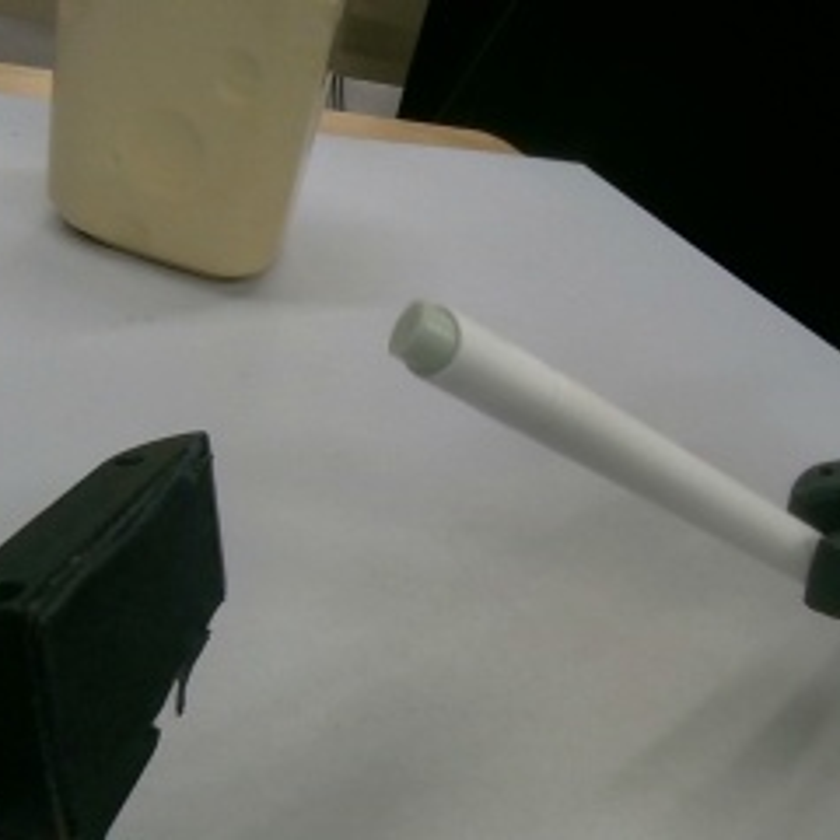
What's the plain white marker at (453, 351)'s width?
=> 1.2 centimeters.
